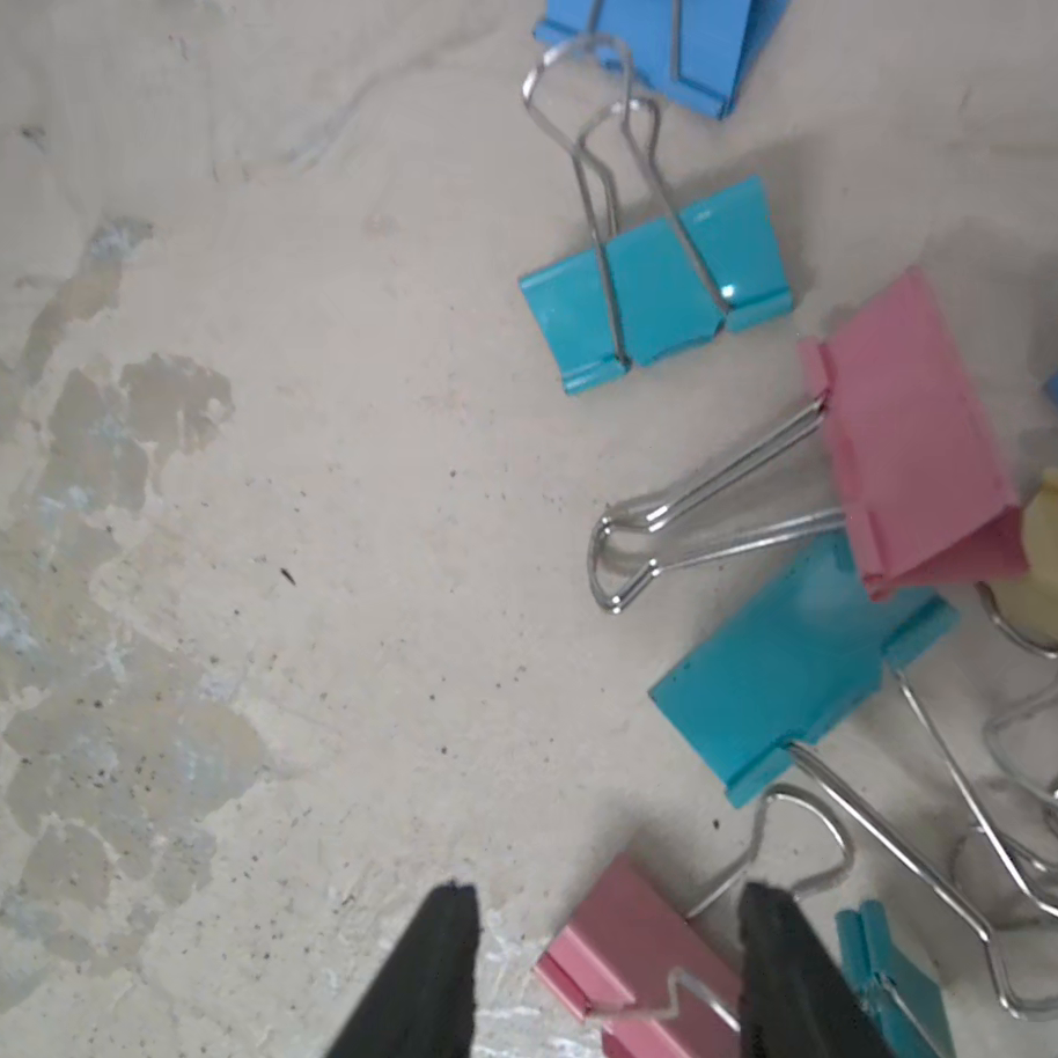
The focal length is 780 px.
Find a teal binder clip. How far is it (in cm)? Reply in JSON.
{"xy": [770, 683], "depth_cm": 14.2}
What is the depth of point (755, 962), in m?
0.089
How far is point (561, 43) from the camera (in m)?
0.183
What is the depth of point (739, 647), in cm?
14.2
